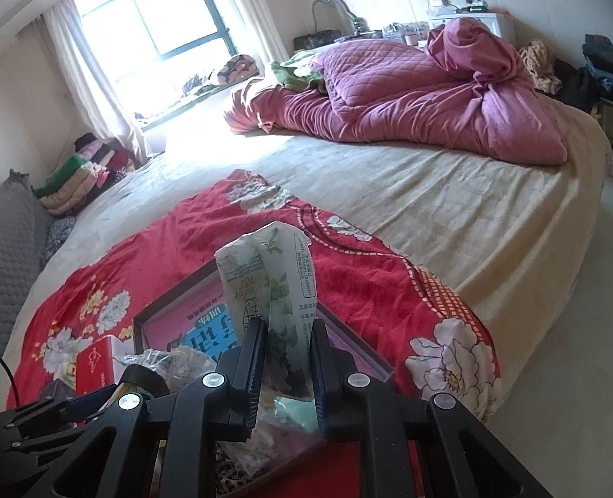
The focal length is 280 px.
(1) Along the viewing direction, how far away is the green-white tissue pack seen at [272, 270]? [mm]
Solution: About 122 mm.
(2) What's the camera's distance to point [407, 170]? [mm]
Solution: About 482 mm.
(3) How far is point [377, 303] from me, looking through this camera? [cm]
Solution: About 29 cm.
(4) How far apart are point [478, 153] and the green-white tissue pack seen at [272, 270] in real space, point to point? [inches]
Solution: About 21 in.
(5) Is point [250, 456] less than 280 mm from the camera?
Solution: Yes.
